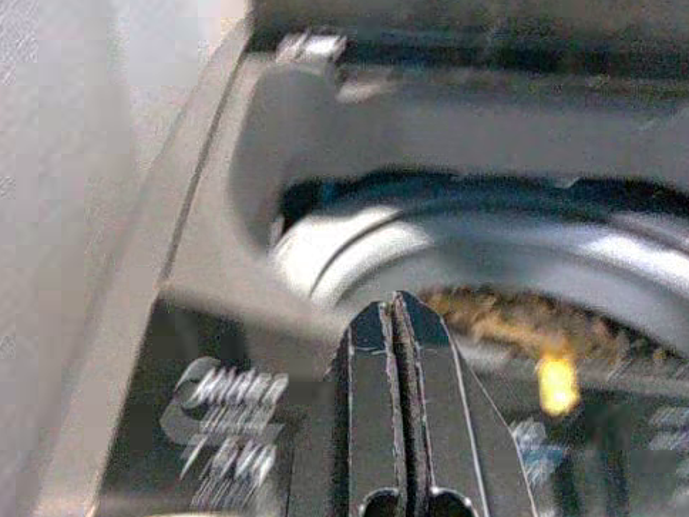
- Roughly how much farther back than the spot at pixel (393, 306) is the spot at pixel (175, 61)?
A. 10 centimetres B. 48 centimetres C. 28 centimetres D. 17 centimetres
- B
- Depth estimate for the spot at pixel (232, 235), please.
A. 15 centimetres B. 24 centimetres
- B
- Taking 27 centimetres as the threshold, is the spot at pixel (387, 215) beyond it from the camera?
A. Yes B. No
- A
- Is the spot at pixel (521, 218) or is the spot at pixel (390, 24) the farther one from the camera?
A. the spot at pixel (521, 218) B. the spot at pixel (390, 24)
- A
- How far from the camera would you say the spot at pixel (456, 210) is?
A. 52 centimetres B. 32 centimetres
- A
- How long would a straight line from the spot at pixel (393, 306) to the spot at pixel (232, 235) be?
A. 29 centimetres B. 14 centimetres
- B
